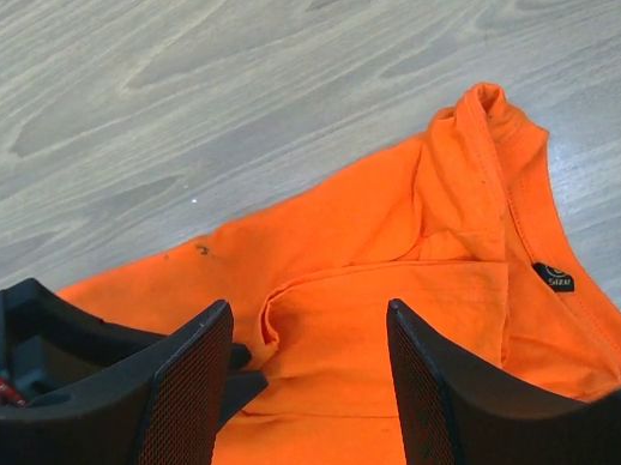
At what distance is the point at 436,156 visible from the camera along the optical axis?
0.228 meters

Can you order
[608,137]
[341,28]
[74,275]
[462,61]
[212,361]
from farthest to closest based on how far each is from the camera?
[74,275]
[341,28]
[462,61]
[608,137]
[212,361]

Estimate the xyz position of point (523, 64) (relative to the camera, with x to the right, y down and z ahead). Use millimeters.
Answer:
(116, -92, 254)

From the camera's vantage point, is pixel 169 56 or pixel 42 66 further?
pixel 42 66

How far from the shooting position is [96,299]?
321 millimetres

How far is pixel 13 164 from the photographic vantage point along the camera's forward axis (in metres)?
0.352

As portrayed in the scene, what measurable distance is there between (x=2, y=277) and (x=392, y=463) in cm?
30.7

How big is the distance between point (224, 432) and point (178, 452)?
8.55 inches

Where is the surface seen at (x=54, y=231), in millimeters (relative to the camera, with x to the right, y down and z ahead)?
(-183, 0, 340)

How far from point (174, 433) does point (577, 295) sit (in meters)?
0.222

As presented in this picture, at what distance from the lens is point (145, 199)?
1.048ft

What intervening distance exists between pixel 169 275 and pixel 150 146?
0.088 m

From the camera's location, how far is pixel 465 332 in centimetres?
22.8

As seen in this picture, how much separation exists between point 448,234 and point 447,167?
0.110 ft

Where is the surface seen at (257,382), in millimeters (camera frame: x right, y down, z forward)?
(-28, 80, 247)

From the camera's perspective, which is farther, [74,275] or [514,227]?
[74,275]

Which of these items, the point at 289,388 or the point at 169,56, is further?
the point at 169,56

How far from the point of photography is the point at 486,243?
21.9cm

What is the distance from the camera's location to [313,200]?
27.0 cm

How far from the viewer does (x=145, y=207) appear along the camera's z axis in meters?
0.319

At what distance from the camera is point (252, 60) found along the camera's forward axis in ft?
0.982

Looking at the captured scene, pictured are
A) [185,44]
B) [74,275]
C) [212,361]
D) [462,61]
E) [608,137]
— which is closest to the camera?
[212,361]

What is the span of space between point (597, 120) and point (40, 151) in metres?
0.361
